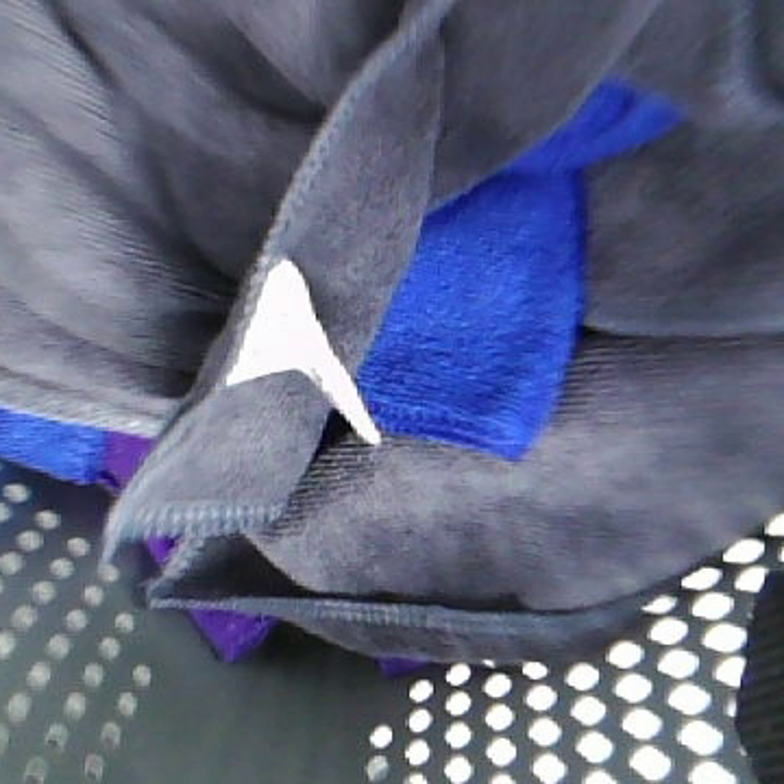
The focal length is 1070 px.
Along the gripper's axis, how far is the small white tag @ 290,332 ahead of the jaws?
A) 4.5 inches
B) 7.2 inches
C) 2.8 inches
C)

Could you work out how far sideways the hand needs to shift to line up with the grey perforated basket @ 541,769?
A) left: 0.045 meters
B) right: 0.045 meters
B)

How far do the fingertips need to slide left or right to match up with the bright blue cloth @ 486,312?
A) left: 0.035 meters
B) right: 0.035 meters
B)

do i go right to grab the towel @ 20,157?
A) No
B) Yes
A)

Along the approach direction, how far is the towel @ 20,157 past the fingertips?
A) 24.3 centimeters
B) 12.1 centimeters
B)

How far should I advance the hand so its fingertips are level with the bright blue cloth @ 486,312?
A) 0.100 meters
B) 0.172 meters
A)

